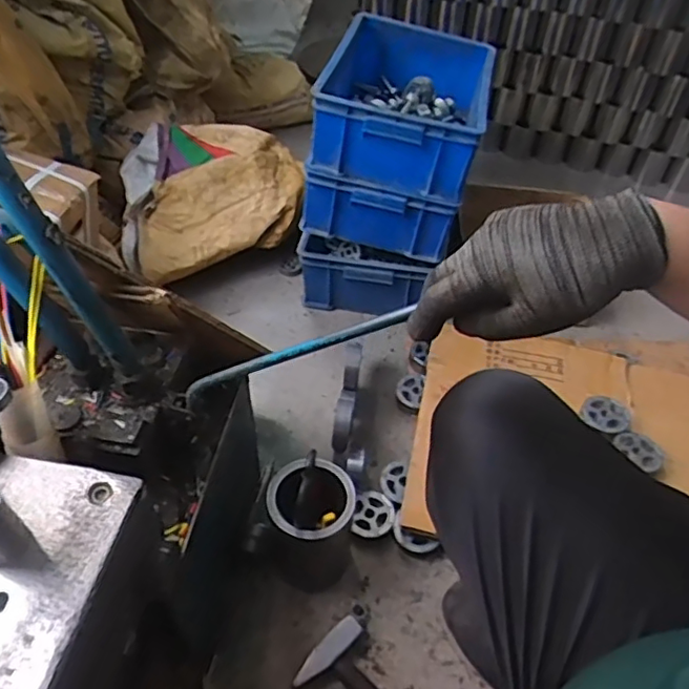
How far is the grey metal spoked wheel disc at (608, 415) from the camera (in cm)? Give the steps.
Endpoints: (582, 404), (630, 428)
True span: about 9.1 cm
Span in pixels = sqrt((630 - 582)^2 + (428 - 404)^2) = 54 px
Focal length: about 610 px
Distance = focal length * true span / span in pixels = 610 * 9.1 / 54 = 102.8 cm
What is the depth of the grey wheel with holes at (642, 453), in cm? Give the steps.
Endpoints: (616, 434), (661, 471)
True span: about 9.4 cm
Span in pixels = sqrt((661 - 616)^2 + (471 - 434)^2) = 58 px
Distance = focal length * true span / span in pixels = 610 * 9.4 / 58 = 98.9 cm
